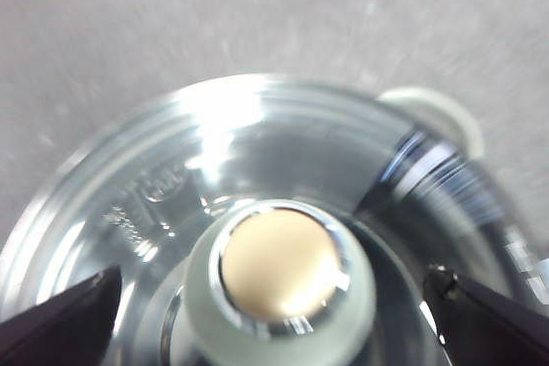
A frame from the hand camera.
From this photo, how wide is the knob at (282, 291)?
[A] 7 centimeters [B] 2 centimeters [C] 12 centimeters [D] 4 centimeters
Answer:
[D]
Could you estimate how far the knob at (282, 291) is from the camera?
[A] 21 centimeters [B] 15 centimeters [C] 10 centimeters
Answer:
[B]
